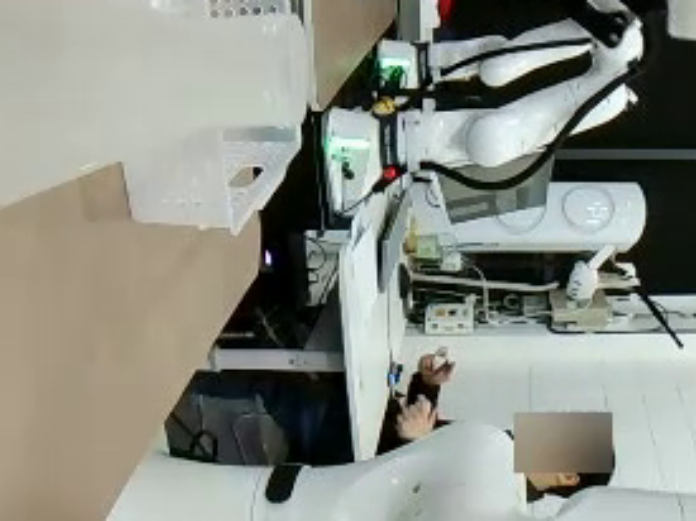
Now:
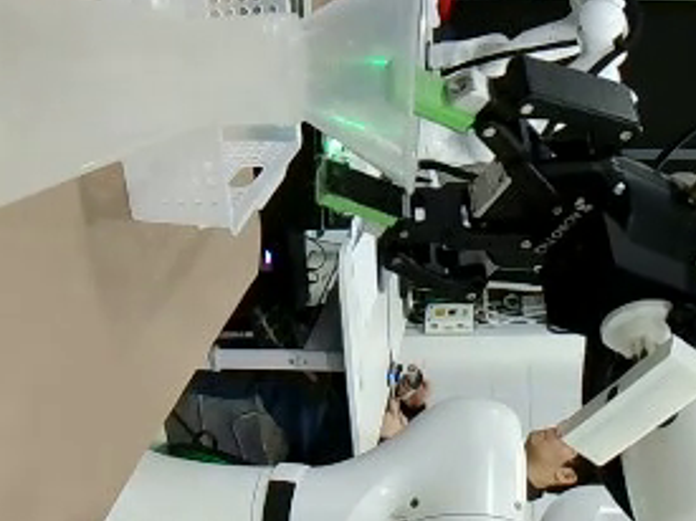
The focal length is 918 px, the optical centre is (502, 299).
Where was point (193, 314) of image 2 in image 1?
[193, 314]
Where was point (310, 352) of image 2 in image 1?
[310, 353]
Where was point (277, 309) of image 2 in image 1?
[277, 310]
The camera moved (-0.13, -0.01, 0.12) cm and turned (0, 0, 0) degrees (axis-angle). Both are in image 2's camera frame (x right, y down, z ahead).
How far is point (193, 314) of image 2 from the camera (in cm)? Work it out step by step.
Same point in image 1: (193, 314)
Lens distortion: too large to triangulate
Depth ≈ 69.7 cm
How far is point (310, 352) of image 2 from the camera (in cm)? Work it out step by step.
Same point in image 1: (310, 353)
Lens distortion: small
Corrected for the turn = (310, 353) rotated by (0, 0, 0) degrees = (310, 353)
Parallax in y = 353 - 352 = 1 px, too small to triangulate
Depth ≈ 206.3 cm
